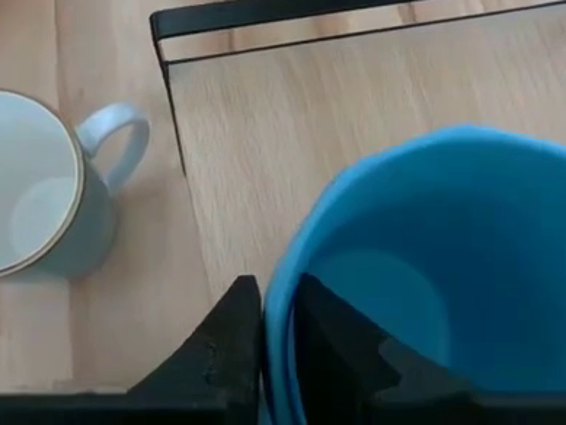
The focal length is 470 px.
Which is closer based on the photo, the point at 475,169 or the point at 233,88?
the point at 475,169

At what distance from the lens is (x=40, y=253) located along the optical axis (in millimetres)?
202

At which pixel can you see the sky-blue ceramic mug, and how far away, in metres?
[472, 297], 0.145 metres

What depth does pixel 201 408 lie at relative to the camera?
3.4 centimetres

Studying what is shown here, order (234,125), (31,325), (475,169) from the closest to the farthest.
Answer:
(475,169), (234,125), (31,325)

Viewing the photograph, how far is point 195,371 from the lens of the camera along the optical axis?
6.2cm

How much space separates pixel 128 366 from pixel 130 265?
0.067 m

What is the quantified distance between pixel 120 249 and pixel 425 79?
0.728 ft

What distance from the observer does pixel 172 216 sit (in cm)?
33.0

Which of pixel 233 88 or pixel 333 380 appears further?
pixel 233 88

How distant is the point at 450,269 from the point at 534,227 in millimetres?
31

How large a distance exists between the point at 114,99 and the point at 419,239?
0.906ft

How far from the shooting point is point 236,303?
88 mm

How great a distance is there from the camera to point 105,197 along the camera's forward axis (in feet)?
0.888

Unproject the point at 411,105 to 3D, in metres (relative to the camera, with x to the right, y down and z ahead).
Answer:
(0.054, -0.045, 0.207)

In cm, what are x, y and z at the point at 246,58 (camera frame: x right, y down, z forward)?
(-1.6, -6.6, 20.2)

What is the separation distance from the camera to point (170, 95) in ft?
0.640

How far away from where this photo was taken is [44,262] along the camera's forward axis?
0.214 m
